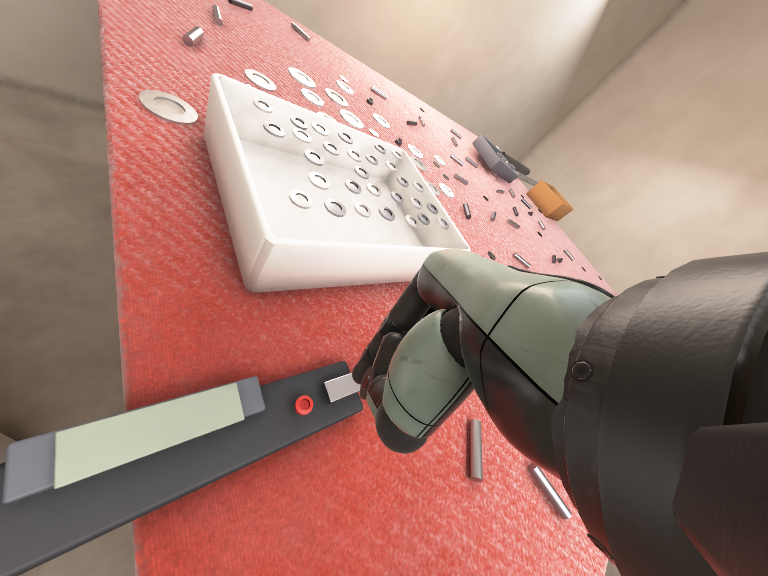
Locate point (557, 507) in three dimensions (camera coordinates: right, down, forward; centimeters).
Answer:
(23.7, 29.9, 36.8)

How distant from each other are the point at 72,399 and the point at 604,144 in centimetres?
366.9

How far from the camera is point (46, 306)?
29.74 inches

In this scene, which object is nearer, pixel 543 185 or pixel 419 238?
pixel 419 238

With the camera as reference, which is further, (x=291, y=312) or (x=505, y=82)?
(x=505, y=82)

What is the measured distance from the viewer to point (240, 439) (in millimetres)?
210

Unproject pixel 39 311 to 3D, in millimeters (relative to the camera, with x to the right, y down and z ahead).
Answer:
(-947, 65, 742)

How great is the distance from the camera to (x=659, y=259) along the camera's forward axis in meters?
2.25

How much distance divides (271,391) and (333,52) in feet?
4.13

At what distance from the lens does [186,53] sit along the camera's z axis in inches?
19.12

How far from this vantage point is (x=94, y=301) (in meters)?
0.82

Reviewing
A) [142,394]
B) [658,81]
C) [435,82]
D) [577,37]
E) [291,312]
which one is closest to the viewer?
[142,394]

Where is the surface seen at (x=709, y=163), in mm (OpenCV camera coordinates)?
(2439, -933, 2023)

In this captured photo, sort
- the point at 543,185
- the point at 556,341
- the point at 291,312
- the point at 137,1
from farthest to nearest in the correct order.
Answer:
the point at 543,185, the point at 137,1, the point at 291,312, the point at 556,341

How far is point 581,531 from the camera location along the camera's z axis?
380 millimetres

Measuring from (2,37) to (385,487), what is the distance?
1854mm

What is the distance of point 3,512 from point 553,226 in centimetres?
193.3

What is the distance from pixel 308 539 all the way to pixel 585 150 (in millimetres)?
3408

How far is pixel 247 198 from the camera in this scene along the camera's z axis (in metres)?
0.27

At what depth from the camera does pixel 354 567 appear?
22.0 cm

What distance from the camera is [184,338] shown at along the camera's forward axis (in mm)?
242

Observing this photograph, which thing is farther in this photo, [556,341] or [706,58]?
[706,58]

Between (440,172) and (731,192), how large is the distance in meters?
2.56
